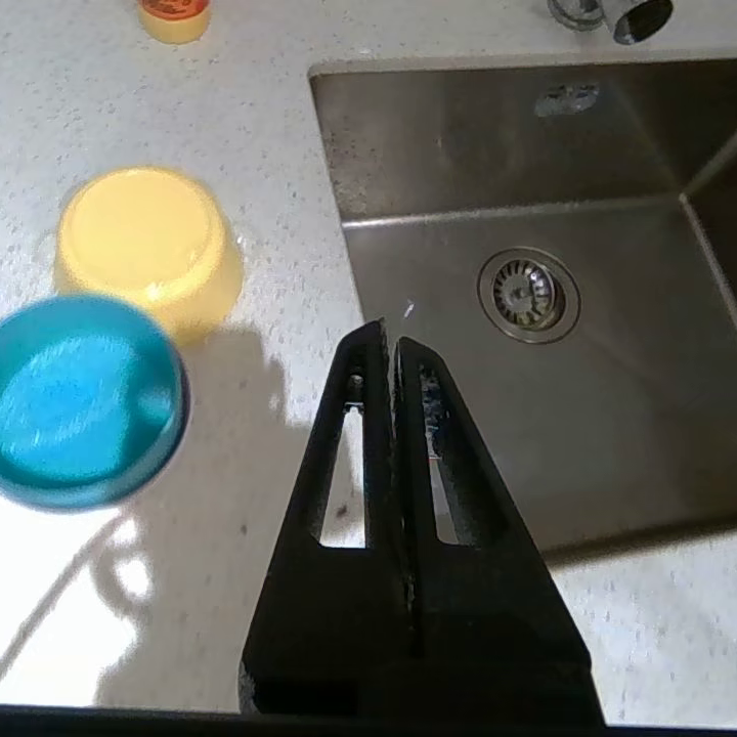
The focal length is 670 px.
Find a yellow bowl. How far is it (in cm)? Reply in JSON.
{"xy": [146, 247], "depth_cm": 38.5}
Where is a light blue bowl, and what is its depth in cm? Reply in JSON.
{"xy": [69, 400], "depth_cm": 38.1}
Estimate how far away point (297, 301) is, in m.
0.442
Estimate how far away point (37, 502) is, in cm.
32.7
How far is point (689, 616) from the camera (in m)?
0.398
